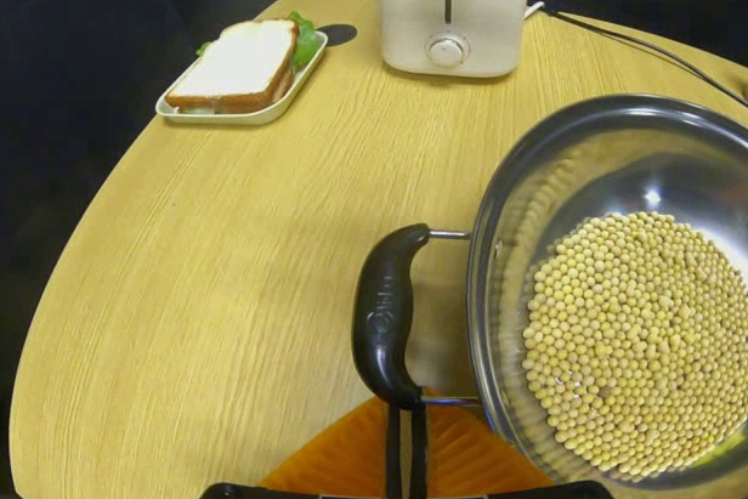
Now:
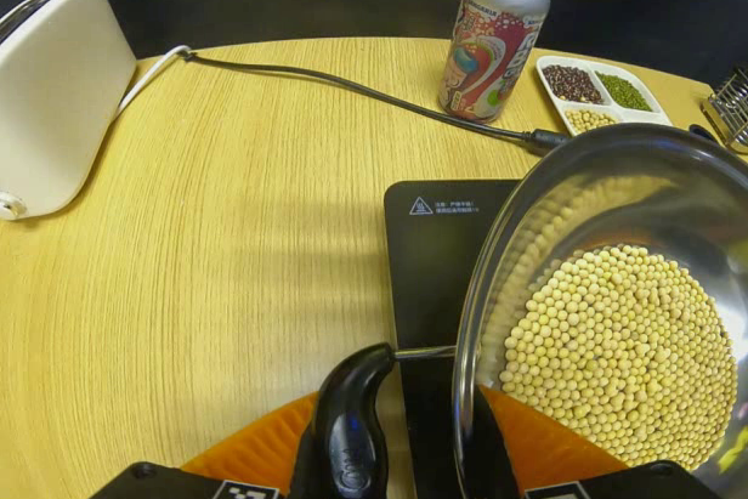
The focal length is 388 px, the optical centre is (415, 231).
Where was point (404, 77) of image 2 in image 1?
[717, 74]
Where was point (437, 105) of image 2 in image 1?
[745, 98]
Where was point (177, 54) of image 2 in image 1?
[540, 7]
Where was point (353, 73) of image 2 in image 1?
[690, 63]
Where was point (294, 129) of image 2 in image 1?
[675, 86]
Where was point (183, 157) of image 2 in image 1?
[602, 78]
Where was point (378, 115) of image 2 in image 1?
[719, 95]
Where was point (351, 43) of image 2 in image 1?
[674, 41]
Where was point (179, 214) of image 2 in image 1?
hidden
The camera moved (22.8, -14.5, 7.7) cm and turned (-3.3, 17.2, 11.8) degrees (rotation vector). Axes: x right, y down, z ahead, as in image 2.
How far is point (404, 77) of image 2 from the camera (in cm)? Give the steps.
In image 1: (717, 74)
Lens distortion: too large to triangulate
Estimated depth: about 34.5 cm
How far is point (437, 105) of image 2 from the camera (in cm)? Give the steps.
In image 1: (745, 98)
Lens distortion: too large to triangulate
Estimated depth: about 32.7 cm
